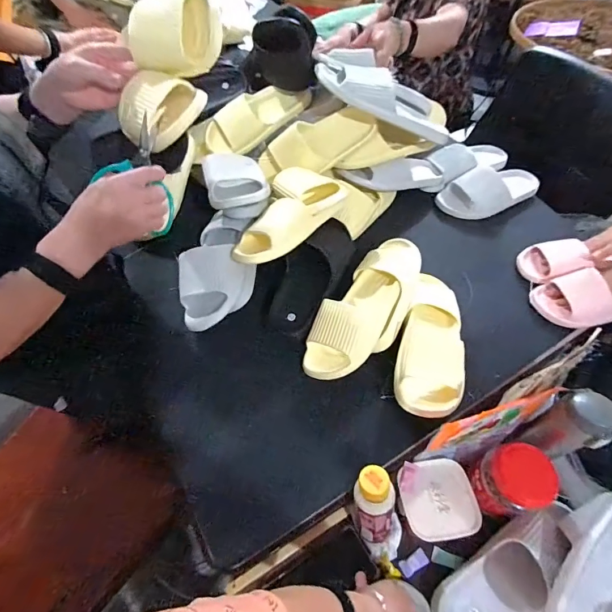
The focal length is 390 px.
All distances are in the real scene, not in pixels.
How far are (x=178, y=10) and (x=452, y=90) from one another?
1107mm

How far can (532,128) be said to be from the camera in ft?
3.809

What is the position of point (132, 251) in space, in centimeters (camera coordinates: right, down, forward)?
(-32.4, -10.1, 71.9)

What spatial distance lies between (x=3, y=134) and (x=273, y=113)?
49.3 centimetres

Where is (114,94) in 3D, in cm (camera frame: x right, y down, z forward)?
(-27.0, -29.8, 54.5)

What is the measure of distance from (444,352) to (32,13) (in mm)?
1533

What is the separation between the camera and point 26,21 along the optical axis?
1.187 metres

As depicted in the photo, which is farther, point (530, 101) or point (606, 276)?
point (530, 101)

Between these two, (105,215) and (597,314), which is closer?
(105,215)

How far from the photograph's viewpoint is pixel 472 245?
86.9cm

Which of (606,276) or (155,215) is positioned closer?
(155,215)

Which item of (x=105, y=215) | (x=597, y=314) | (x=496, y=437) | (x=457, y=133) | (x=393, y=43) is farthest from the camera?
(x=457, y=133)

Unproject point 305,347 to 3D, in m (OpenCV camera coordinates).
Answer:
(-0.001, 0.071, 0.662)

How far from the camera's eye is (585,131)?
3.467ft

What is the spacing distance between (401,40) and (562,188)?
25.22 inches

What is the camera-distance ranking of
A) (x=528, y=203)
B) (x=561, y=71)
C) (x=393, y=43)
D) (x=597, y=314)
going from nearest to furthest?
(x=597, y=314), (x=393, y=43), (x=528, y=203), (x=561, y=71)

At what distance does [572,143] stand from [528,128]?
0.137 meters

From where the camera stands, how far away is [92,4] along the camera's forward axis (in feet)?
4.045

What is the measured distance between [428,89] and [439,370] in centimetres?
108.9

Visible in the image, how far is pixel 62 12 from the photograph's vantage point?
124.0 cm

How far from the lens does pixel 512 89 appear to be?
3.840 feet

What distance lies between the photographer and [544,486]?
55.7 cm

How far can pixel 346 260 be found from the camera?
770 millimetres
